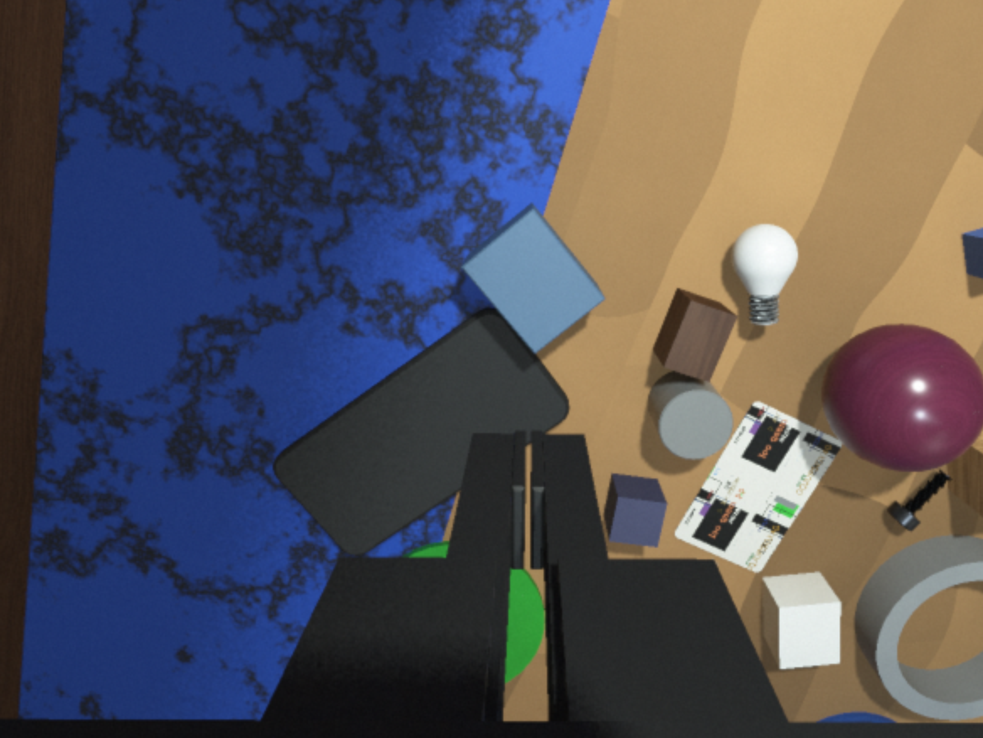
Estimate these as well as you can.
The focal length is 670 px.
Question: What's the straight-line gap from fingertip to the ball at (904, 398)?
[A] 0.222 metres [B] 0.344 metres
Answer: [A]

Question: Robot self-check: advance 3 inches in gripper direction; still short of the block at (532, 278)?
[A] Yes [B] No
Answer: [A]

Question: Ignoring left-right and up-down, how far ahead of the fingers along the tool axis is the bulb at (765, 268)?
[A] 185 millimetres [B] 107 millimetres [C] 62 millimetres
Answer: [A]

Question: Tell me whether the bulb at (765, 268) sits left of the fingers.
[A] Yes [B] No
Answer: [B]

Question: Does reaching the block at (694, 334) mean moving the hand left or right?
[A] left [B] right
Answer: [B]

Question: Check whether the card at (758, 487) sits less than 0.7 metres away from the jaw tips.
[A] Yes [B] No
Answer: [A]

